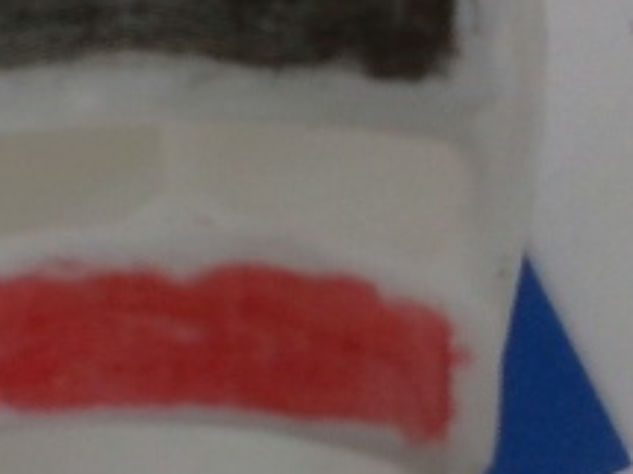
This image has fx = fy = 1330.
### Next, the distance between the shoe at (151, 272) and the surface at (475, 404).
~0.12 meters

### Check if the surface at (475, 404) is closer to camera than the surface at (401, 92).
No

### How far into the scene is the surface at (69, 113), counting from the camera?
~0.08 meters

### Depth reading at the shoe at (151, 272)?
~0.08 meters

